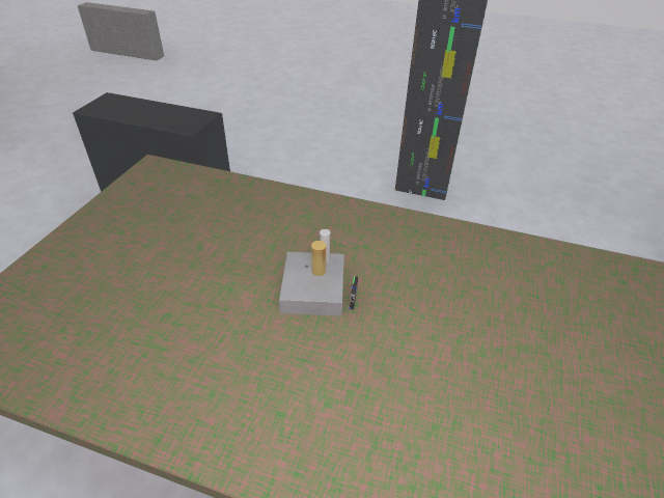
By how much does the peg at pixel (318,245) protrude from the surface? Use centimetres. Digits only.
6.2
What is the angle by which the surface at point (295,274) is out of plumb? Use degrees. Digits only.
90
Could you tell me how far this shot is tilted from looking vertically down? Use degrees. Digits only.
49
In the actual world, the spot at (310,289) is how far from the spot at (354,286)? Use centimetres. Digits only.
7.7
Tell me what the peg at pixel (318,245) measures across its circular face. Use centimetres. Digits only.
2.6
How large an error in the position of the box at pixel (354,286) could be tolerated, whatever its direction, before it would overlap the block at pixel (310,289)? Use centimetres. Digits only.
1.3
